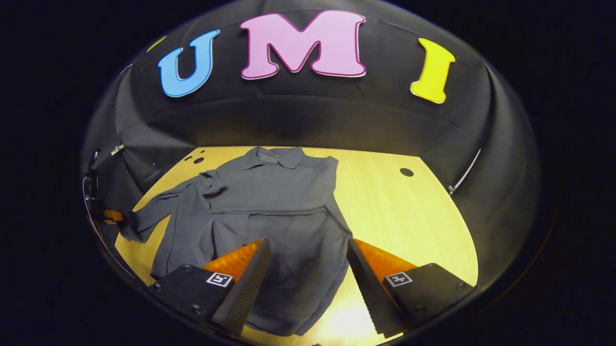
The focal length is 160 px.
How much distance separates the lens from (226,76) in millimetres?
332

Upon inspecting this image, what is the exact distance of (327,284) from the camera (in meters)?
0.20

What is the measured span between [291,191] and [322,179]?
0.09m

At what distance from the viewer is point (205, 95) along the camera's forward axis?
1.271 feet

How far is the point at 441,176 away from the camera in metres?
0.57

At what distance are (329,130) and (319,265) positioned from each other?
1.560 feet

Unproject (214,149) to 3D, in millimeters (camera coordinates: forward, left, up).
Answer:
(629, 452, 148)

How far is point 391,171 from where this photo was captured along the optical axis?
0.49 m

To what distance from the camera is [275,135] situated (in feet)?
1.85

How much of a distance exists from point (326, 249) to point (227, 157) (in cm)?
53.3

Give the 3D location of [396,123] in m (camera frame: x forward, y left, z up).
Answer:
(0.462, -0.314, 0.218)

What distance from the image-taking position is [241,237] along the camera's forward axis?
266mm

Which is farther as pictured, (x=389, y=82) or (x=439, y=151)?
(x=439, y=151)

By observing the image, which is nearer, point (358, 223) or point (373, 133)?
point (358, 223)

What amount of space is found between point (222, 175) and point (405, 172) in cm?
63.9

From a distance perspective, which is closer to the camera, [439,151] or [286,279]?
[286,279]

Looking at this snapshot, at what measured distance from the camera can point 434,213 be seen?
31.7cm
